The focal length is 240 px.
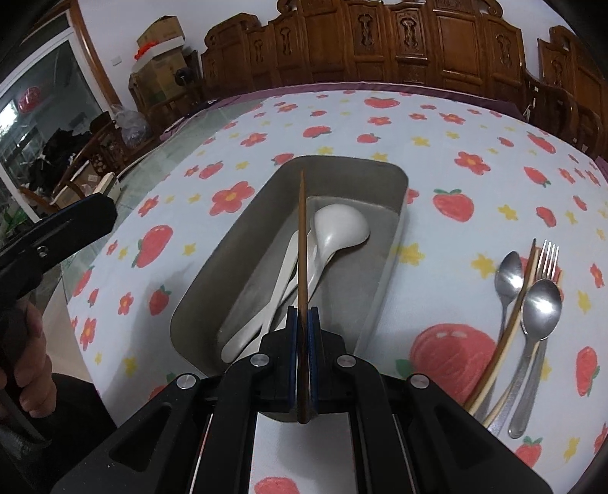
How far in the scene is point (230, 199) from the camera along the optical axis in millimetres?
308

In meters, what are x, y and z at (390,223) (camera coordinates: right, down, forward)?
(0.082, -0.023, 0.214)

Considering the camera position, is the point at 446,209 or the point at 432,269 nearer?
the point at 432,269

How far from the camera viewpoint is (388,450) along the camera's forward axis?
0.04 m

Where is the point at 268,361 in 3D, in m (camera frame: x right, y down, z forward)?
(-0.013, 0.041, 0.076)

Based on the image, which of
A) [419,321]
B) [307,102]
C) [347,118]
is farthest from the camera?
[307,102]

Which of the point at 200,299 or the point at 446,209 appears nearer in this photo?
the point at 200,299

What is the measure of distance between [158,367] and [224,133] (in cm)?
52.6

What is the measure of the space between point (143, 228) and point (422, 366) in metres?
0.42

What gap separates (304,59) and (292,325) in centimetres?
145.0

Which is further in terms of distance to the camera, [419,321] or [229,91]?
[229,91]

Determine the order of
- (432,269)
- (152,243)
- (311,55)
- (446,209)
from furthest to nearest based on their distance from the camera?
1. (311,55)
2. (152,243)
3. (446,209)
4. (432,269)

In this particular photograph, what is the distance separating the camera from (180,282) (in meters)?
0.23

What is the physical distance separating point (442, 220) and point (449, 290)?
79mm

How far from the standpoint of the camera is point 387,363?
0.467 ft

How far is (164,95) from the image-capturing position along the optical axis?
4.157ft

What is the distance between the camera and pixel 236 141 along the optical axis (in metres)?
0.44

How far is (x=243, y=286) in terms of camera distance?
20.7 centimetres

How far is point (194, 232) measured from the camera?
284 mm

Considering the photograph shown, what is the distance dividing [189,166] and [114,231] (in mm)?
218

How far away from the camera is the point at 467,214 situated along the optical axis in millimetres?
202

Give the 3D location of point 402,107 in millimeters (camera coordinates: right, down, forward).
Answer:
(205, -295, 400)

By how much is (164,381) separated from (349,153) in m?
0.36
